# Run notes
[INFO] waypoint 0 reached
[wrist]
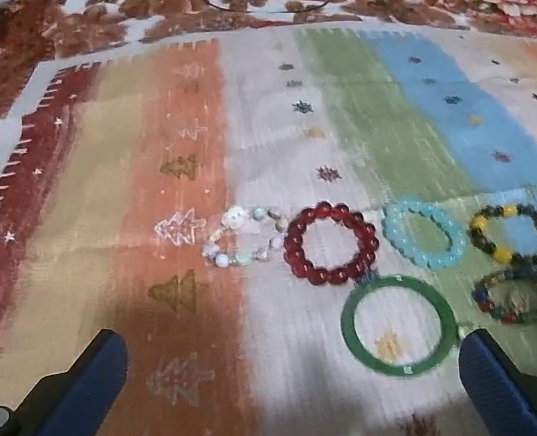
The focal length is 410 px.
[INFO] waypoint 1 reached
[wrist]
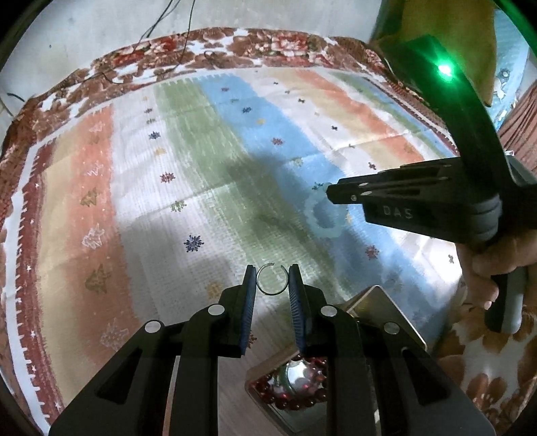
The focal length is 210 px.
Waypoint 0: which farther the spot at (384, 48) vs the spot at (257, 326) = the spot at (384, 48)
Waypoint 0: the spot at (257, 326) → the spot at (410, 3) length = 30.3 inches
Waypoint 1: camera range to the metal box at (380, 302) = 6.3 inches
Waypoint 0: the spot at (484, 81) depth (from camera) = 19.6 inches
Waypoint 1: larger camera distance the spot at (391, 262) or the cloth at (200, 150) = the cloth at (200, 150)
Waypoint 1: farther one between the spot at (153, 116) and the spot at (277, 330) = the spot at (153, 116)
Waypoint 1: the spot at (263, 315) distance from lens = 7.8 inches
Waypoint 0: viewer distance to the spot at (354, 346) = 9.6 inches
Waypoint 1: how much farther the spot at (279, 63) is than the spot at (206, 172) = 12.6 inches
